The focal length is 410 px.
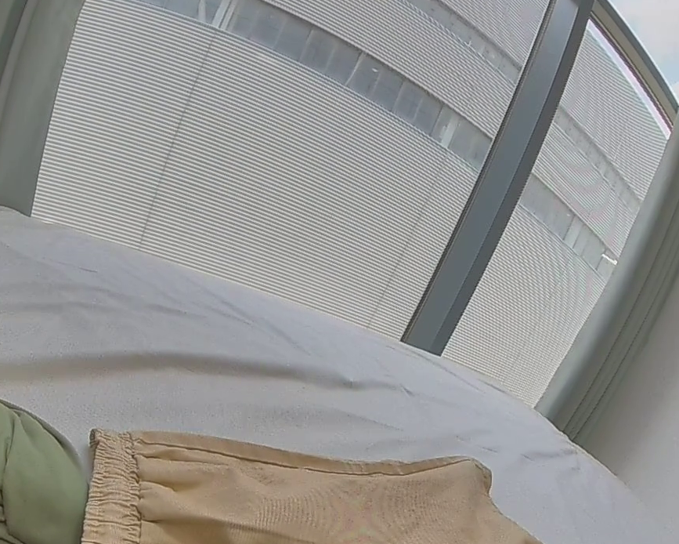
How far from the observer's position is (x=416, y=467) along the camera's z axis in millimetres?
414

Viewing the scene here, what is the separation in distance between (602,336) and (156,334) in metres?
1.82

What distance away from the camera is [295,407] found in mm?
463

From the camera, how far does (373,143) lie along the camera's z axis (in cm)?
135.3

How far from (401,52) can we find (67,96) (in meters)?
0.99

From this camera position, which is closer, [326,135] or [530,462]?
[530,462]

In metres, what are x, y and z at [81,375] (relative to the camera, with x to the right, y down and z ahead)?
(-0.232, 0.083, 0.312)

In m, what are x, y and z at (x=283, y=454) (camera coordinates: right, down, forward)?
(-0.049, 0.163, 0.340)

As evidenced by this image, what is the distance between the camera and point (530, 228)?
5.109 feet

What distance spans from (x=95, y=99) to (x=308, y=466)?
111.2cm

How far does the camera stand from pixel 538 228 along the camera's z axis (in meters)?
1.57

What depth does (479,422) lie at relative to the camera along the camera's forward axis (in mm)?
807

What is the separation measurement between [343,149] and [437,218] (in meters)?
0.43

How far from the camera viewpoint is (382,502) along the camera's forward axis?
0.28 meters

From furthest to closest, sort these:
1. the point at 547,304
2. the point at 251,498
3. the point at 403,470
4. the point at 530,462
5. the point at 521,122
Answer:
the point at 547,304
the point at 521,122
the point at 530,462
the point at 403,470
the point at 251,498

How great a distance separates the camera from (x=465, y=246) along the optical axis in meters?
1.50

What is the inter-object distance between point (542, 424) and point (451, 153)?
0.95 m

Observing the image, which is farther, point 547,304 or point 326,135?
point 547,304

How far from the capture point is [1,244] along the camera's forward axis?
0.57 meters

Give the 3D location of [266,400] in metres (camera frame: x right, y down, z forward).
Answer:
(-0.082, 0.145, 0.445)

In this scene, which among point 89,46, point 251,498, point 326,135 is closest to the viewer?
point 251,498

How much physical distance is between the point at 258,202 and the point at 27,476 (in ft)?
3.73

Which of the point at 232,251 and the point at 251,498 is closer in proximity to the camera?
the point at 251,498
